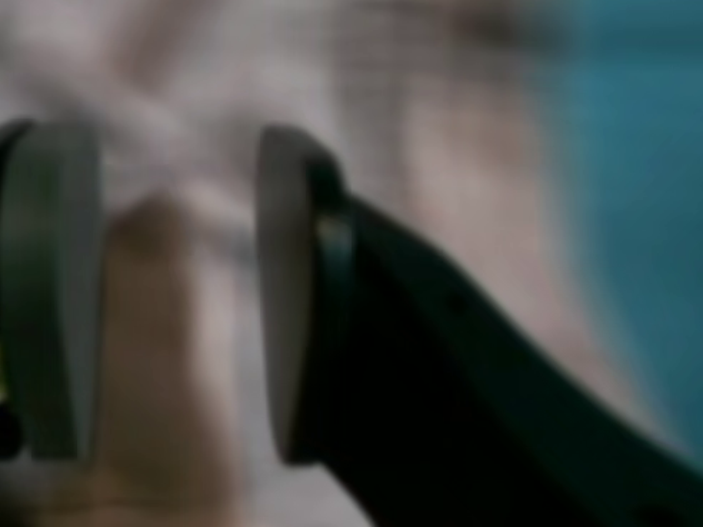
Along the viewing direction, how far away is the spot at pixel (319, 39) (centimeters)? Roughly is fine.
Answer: 13 cm
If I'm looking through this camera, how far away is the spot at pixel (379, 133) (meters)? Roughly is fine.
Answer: 0.13 m
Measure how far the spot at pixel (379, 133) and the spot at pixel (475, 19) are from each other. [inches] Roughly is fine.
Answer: 1 in
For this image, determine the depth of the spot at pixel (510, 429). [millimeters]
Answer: 67 mm
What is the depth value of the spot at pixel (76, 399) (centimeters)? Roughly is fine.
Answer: 9 cm
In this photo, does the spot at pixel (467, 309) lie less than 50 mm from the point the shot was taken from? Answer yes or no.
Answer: no
